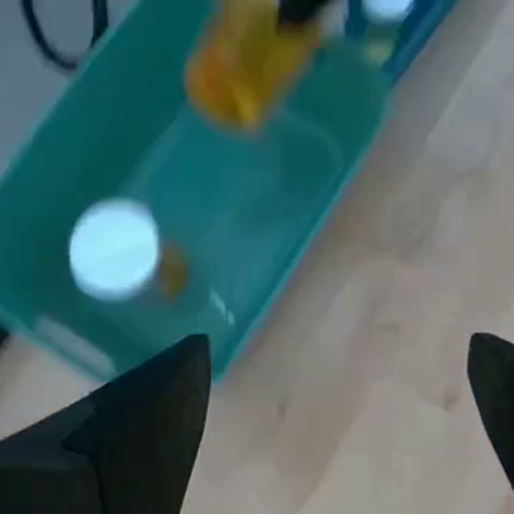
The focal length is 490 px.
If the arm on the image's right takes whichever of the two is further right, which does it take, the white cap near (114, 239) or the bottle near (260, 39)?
The bottle

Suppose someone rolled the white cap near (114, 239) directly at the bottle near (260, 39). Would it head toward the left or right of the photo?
Right

